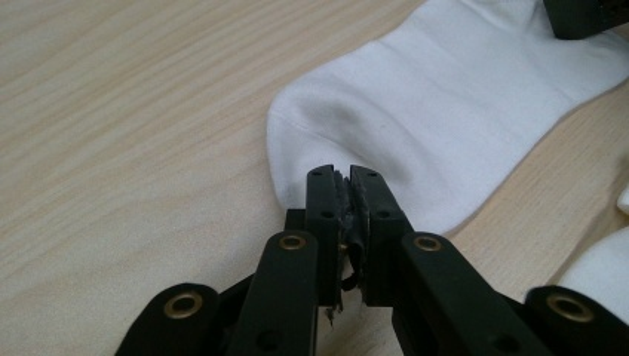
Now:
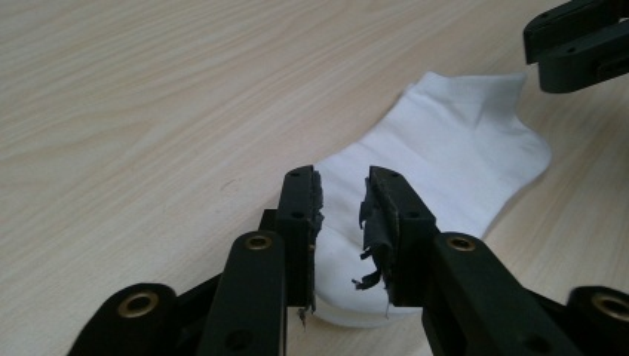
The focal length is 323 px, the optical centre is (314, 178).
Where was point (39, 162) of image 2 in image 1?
[62, 300]
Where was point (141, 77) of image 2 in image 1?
[212, 131]
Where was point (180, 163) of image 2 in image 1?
hidden
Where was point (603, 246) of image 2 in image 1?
out of view
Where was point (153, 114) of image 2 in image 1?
[232, 204]
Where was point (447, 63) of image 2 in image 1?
out of view
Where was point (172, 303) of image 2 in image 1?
on the gripper
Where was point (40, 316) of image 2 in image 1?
out of view
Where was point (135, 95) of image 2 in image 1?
[204, 166]
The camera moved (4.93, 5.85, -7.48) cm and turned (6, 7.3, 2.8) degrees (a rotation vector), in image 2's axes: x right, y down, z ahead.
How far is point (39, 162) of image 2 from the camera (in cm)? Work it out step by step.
Match in image 1: (62, 300)
Lens distortion: small
With the camera's turn undone = (62, 300) rotated by (-6, -7.3, -2.8) degrees = (-20, 374)
Parallax in y = 374 − 162 = 212 px
Pixels from centre = 374 − 178 = 196 px
Depth = (focal length × move down − pixels from centre × move ahead) / parallax = (323 × 5.85 − 196 × (-7.48)) / 212 = (1889.55 − (-1466.08)) / 212 = 3355.63 / 212 = 15.8 cm
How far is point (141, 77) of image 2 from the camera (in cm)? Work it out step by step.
Match in image 1: (212, 131)
Lens distortion: small
With the camera's turn undone = (212, 131) rotated by (-6, -7.3, -2.8) degrees = (164, 170)
Parallax in y = 170 − 77 = 93 px
Pixels from centre = 170 − 178 = -8 px
Depth = (focal length × move down − pixels from centre × move ahead) / parallax = (323 × 5.85 − (-8) × (-7.48)) / 93 = (1889.55 − 59.84) / 93 = 1829.71 / 93 = 19.7 cm
